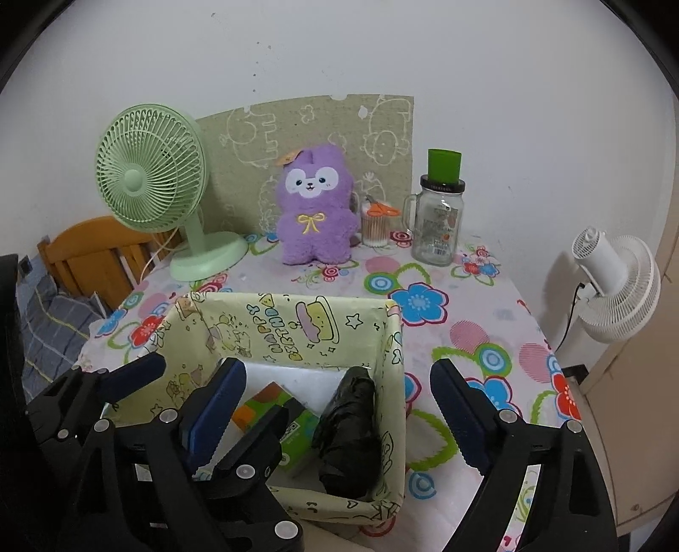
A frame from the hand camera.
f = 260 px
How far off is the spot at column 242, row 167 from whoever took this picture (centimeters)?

Somewhere near 48.0 cm.

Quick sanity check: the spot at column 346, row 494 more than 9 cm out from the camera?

yep

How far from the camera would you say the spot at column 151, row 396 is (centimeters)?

16.0 cm.

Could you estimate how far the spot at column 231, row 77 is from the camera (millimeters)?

The spot at column 231, row 77 sits about 357 mm away.

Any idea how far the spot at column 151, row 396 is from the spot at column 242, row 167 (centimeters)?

About 47.2 cm apart.

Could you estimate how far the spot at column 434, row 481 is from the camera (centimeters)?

It's roughly 16.1 cm from the lens.

